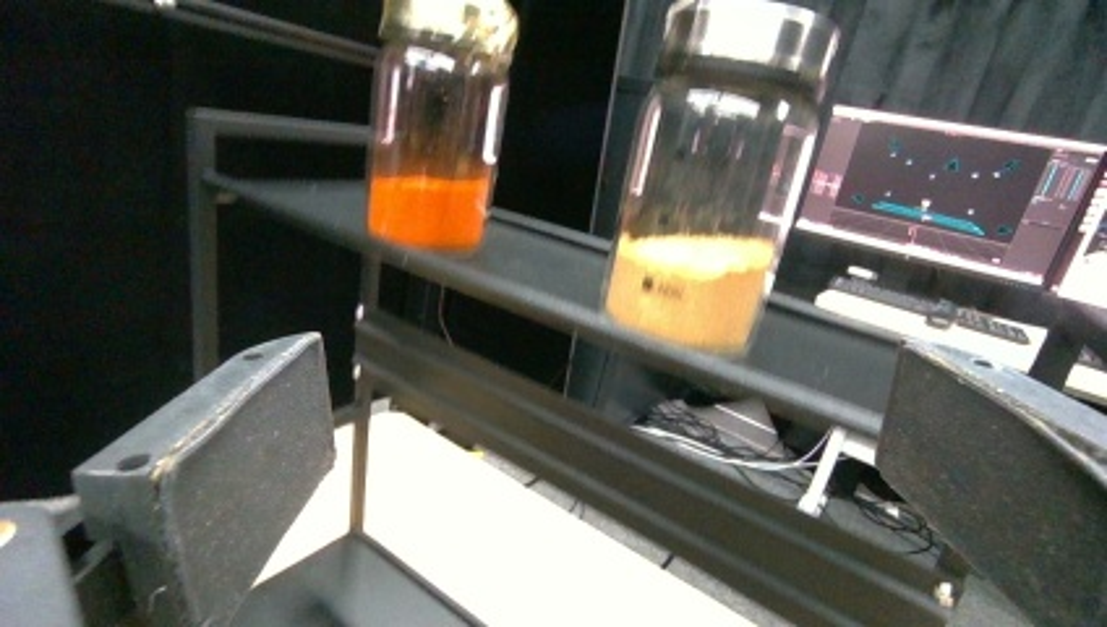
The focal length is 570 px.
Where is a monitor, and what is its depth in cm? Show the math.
Location: (959, 197)
Opposite edges: (934, 262), (963, 127)
Apparent size = √((963 − 934)² + (262 − 127)²) = 138 px
True size ≈ 39.6 cm
Distance from the camera = focal length × true size / apparent size = 570 × 39.6 / 138 = 163.6 cm
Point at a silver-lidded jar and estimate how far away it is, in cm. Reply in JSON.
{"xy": [727, 124], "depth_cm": 16.7}
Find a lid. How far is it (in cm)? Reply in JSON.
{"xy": [779, 35], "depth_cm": 15.9}
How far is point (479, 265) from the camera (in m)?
0.23
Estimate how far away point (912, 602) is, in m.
0.21
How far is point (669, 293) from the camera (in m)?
0.18
